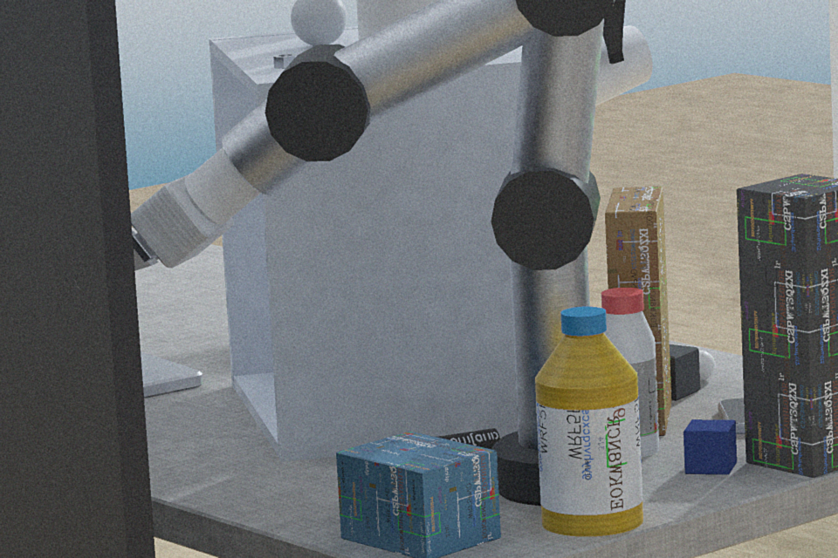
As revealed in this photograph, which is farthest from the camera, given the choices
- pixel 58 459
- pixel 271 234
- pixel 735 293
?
pixel 735 293

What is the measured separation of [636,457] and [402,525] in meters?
0.16

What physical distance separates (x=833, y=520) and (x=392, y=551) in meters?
2.75

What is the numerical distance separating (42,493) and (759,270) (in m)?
0.58

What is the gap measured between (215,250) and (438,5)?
3.229 feet

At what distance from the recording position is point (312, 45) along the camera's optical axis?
2710 millimetres

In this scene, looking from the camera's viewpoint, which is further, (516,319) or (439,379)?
(439,379)

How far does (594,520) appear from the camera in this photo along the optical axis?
7.768 ft

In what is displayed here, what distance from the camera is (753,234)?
8.140 ft

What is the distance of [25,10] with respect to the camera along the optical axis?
2.08 metres

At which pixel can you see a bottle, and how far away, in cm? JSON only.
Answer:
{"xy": [588, 432], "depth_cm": 235.5}

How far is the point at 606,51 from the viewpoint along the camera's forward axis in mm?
3141

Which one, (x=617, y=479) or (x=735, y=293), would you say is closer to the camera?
(x=617, y=479)

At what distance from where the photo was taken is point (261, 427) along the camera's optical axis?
2.69 metres

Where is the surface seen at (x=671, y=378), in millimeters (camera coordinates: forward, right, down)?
(2707, 191, 76)

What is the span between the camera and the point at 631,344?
2.54 meters

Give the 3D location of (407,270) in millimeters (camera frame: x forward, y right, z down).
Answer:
(2589, -9, -6)

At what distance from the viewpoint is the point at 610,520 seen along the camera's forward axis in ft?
7.77
